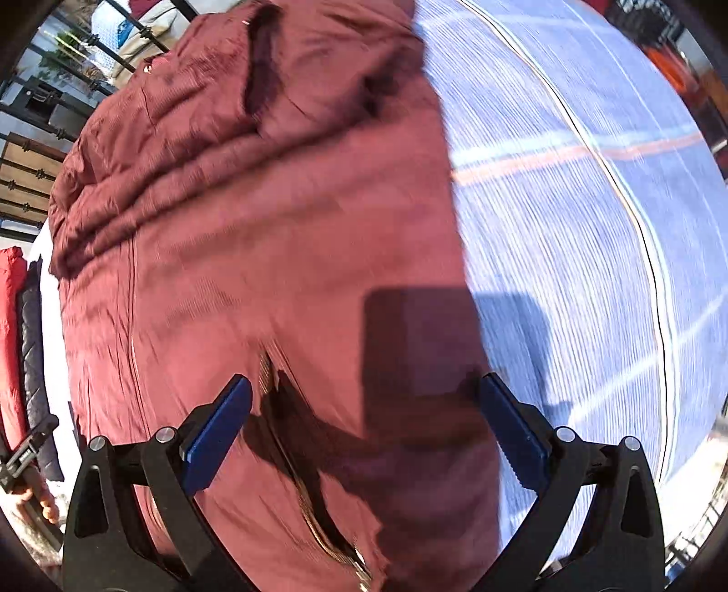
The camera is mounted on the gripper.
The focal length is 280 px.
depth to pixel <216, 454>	2.9 inches.
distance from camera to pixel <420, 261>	4.8 inches.
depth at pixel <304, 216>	5.2 inches.
